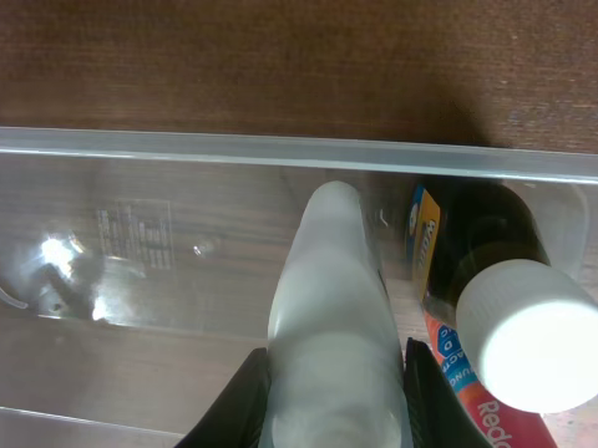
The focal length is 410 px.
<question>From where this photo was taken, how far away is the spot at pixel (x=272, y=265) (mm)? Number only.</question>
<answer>215</answer>
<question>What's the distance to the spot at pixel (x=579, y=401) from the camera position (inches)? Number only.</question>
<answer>3.3</answer>
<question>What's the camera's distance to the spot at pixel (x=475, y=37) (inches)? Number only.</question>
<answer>6.6</answer>
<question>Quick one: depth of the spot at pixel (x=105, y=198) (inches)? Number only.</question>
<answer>8.7</answer>
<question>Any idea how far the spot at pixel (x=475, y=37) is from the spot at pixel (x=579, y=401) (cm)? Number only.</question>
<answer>14.5</answer>
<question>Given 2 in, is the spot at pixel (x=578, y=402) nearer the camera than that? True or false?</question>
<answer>False</answer>
